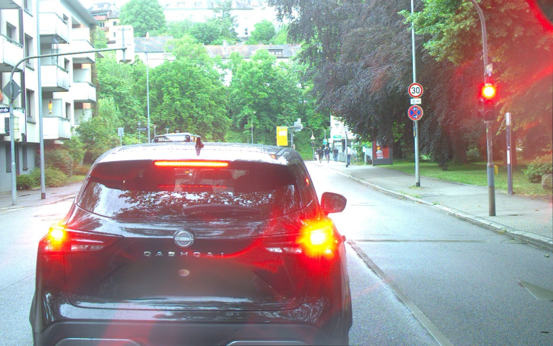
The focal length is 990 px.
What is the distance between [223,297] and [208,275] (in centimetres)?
14

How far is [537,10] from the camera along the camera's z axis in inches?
1275

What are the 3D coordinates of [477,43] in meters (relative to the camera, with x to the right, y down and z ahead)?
(6.61, -4.07, 32.23)

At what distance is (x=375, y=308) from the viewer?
10.2 meters

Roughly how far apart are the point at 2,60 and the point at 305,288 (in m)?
36.1

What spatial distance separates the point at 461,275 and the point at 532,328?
3.90 m

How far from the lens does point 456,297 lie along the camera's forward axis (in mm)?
10840

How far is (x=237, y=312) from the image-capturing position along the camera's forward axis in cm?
509

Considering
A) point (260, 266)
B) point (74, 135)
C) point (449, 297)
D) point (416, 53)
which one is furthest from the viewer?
point (74, 135)

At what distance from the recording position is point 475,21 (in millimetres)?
31607

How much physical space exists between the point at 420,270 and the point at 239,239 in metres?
8.48

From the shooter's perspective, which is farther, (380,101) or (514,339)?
(380,101)

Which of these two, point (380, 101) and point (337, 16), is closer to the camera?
point (380, 101)

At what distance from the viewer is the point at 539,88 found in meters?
33.5

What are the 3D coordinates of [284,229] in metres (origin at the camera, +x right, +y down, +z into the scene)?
(0.05, 0.31, 5.21)

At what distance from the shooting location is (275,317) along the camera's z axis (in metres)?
5.12

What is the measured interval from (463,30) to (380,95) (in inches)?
766

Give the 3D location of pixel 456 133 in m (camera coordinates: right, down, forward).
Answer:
(10.16, -2.01, 55.25)

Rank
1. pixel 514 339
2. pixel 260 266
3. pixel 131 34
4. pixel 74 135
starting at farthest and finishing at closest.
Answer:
pixel 74 135, pixel 131 34, pixel 514 339, pixel 260 266

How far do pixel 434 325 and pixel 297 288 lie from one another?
13.7 feet

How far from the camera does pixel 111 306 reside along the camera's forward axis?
202 inches

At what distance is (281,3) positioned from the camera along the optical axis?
63.7 metres

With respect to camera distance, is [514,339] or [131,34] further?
[131,34]
